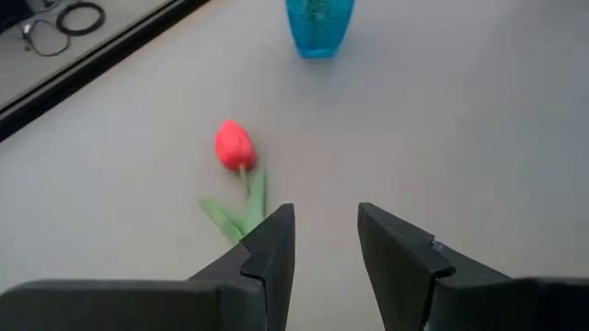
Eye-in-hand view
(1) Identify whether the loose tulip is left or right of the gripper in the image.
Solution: left
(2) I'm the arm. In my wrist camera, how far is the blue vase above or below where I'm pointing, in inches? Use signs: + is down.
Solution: -3.6
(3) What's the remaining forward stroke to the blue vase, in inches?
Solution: 8.9
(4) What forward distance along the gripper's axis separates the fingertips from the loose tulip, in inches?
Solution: 6.0
